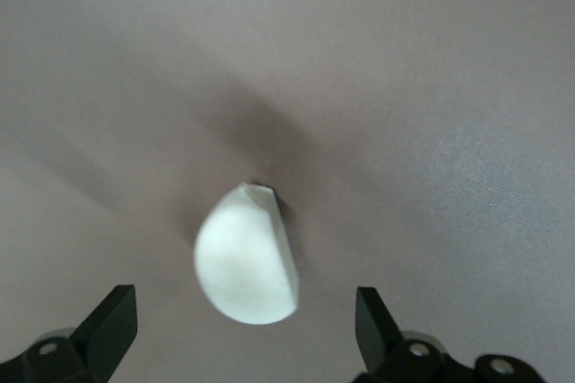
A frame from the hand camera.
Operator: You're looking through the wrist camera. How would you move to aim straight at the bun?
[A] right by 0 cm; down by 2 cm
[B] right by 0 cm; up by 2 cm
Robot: B
